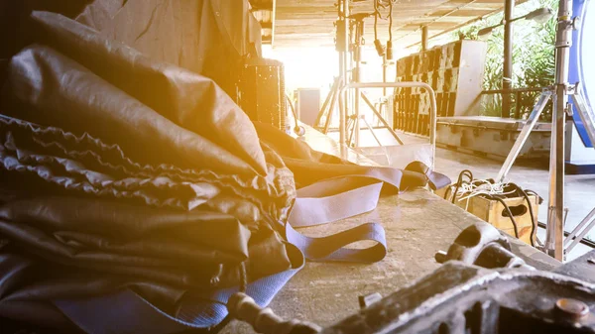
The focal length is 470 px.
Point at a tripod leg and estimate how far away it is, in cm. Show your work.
Location: (523, 137)
Edges: (498, 181), (546, 93)
Apparent size = √((546 - 498)² + (181 - 93)²) = 100 px
Actual size ≈ 60.2 cm
Distance from the camera = focal length × actual size / apparent size = 470 × 60.2 / 100 = 282.9 cm
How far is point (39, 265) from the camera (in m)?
1.30
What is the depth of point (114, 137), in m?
1.30
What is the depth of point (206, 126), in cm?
132.8
